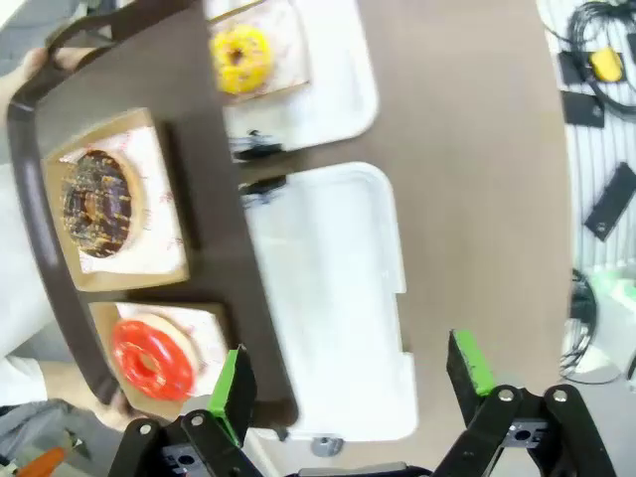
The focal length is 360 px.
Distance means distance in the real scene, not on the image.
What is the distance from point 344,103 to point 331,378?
1.347 feet

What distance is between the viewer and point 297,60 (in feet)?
1.37

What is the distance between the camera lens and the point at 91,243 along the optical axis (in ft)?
0.86

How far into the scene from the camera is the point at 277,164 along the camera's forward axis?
1.554 feet

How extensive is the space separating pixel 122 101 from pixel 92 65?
5.8 cm

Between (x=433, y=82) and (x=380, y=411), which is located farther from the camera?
(x=380, y=411)

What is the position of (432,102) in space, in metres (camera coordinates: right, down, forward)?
(0.145, -0.176, 0.413)

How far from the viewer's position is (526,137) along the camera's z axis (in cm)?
39.9

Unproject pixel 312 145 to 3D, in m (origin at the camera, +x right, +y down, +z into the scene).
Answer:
(-0.006, -0.120, 0.434)

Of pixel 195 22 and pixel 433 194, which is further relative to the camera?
pixel 433 194

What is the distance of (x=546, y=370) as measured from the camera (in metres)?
0.48

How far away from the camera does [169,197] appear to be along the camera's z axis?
0.796 feet

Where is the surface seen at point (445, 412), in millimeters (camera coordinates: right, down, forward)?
(218, 288, 539)

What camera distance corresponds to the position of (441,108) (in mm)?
413

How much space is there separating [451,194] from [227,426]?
0.41m

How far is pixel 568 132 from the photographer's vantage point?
497 mm

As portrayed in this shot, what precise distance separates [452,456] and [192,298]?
0.25 metres

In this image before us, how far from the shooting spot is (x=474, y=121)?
1.341 ft

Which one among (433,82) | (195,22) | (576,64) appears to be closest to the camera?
(195,22)

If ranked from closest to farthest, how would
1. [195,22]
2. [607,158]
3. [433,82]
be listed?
[195,22]
[433,82]
[607,158]

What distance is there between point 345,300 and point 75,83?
43.1cm

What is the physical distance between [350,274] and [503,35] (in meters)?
0.39
